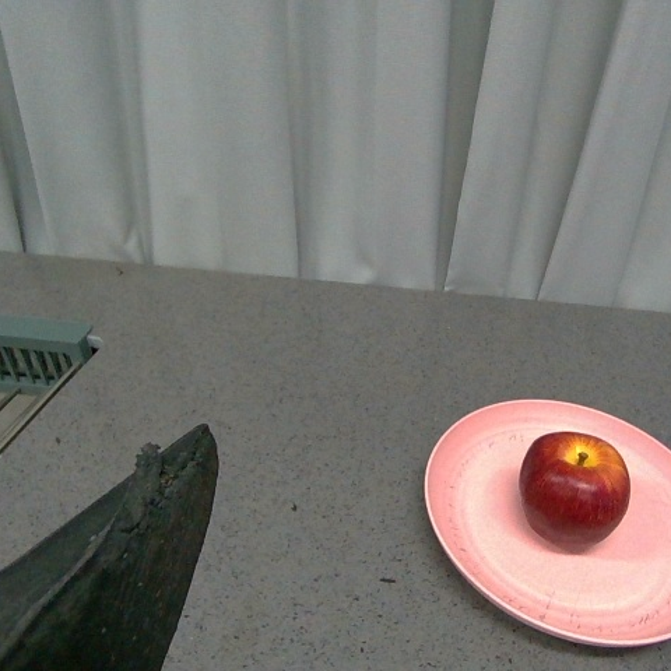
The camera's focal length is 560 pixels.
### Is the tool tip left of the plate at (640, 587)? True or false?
true

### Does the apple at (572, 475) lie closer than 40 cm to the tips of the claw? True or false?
true

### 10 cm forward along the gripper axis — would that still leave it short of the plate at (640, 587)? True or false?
true

